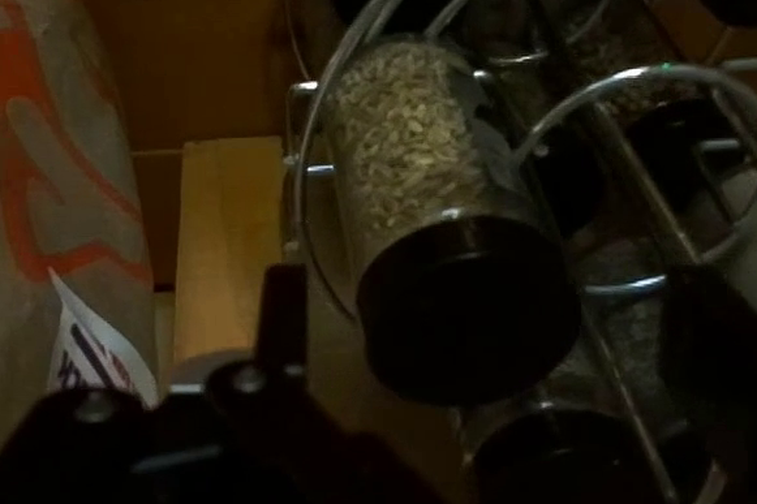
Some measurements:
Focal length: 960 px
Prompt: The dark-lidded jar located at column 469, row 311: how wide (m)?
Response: 0.039

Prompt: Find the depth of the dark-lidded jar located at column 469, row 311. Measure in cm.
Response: 18.4

